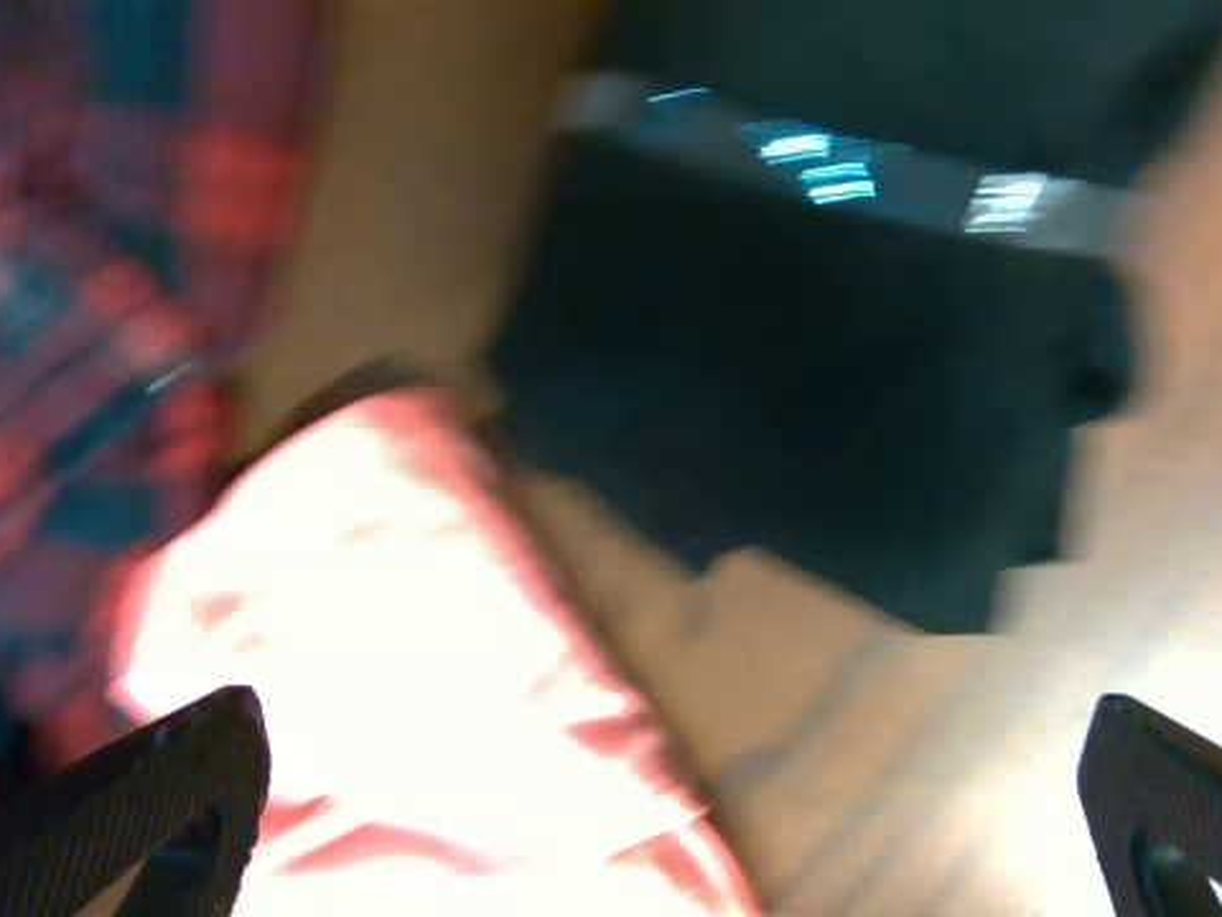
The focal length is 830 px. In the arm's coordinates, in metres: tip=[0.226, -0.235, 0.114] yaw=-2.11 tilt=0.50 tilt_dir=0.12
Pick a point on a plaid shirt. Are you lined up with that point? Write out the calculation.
Plaid shirt: at (82, 177)
Where the gripper would land: (826, 575)
Offset right in the image ≈ -0.209 m
Offset up in the image ≈ 0.109 m
Image right, in the arm's axes = (cos(yaw), sin(yaw)) = (cos(-2.11), sin(-2.11)) = (-0.513, -0.858)
Image up, in the arm's axes = (-sin(yaw), cos(yaw)) = (0.858, -0.513)
Move = offset right × image right + offset up × image up = -0.209 × (-0.513, -0.858) + 0.109 × (0.858, -0.513) = (0.201, 0.123) m
Target = tip + move = (0.226, -0.235) + (0.201, 0.123) = (0.427, -0.112) m
Length of the move = √(0.201² + 0.123²) = 0.236 m
Lined up (within 0.02 m)? 0.236 ≥ 0.02, so no
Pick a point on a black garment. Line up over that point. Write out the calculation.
Black garment: at (808, 373)
Where the gripper would land: (826, 575)
Offset right in the image ≈ 0.000 m
Offset up in the image ≈ 0.049 m
Image right, in the arm's axes = (cos(yaw), sin(yaw)) = (cos(-2.11), sin(-2.11)) = (-0.513, -0.858)
Image up, in the arm's axes = (-sin(yaw), cos(yaw)) = (0.858, -0.513)
Move = offset right × image right + offset up × image up = 0.000 × (-0.513, -0.858) + 0.049 × (0.858, -0.513) = (0.042, -0.025) m
Target = tip + move = (0.226, -0.235) + (0.042, -0.025) = (0.268, -0.260) m
Length of the move = √(0.042² + (-0.025)²) = 0.049 m
Lined up before moving (within 0.02 m)? 0.049 ≥ 0.02, so no
